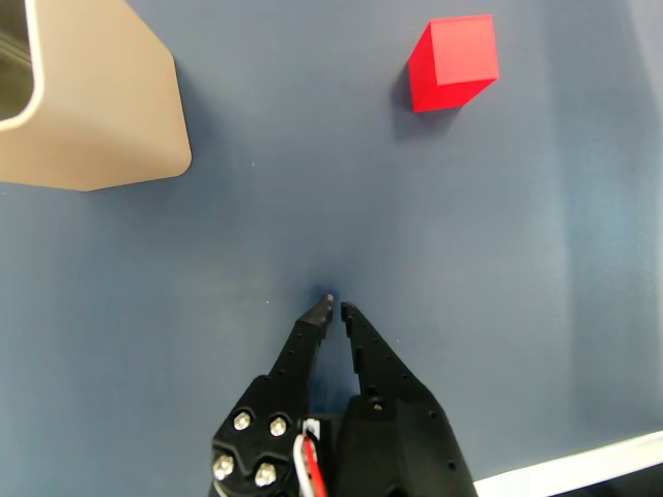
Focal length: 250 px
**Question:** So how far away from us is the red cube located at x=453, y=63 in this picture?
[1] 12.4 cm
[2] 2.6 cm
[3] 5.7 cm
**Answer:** 1

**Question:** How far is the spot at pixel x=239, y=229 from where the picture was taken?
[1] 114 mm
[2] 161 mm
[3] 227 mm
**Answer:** 2

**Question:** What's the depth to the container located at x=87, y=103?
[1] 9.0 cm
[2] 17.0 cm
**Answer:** 1

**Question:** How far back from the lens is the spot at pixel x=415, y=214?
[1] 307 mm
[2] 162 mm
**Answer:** 2

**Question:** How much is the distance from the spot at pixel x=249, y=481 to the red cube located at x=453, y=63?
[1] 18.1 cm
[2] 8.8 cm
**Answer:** 1

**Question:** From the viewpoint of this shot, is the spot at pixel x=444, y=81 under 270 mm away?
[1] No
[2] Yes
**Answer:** 2

